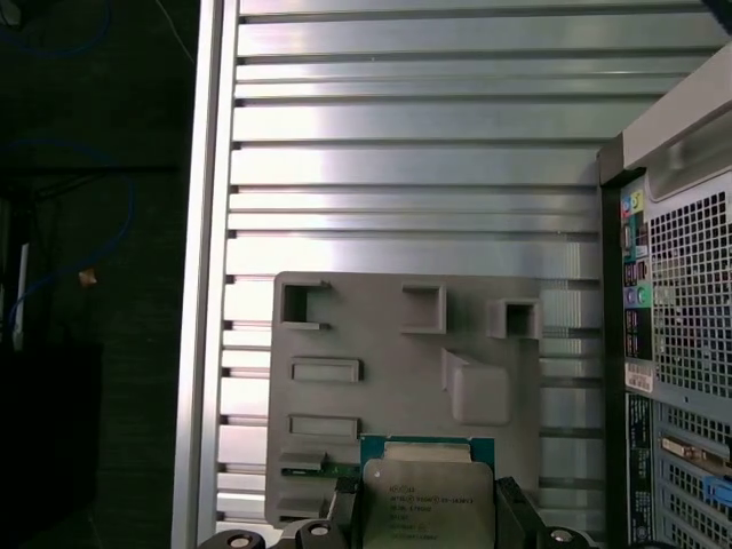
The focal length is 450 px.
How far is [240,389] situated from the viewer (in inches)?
14.84

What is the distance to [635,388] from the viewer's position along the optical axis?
1.068 feet

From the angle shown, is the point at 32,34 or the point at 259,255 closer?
the point at 259,255

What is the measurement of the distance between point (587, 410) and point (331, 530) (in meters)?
0.316

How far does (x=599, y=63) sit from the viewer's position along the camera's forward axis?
14.84 inches

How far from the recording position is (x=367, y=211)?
0.383 meters

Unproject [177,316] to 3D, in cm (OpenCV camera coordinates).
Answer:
(-47.4, 9.3, 114.1)

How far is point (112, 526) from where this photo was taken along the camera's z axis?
1099 millimetres

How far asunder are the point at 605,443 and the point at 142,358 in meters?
1.095

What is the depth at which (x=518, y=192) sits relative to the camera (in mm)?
375

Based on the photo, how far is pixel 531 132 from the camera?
1.237 ft

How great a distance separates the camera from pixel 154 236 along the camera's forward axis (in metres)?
1.164

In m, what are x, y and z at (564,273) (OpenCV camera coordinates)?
(0.162, -0.005, 0.367)

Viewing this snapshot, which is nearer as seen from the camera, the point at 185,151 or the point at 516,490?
the point at 516,490

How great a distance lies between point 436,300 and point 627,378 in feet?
0.504

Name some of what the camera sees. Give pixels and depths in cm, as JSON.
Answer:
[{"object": "chip", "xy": [424, 494], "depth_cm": 13.1}, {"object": "grey plastic tray", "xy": [379, 343], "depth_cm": 36.5}]

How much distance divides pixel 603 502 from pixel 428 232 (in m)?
0.253

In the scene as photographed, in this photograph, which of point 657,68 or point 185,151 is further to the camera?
point 185,151
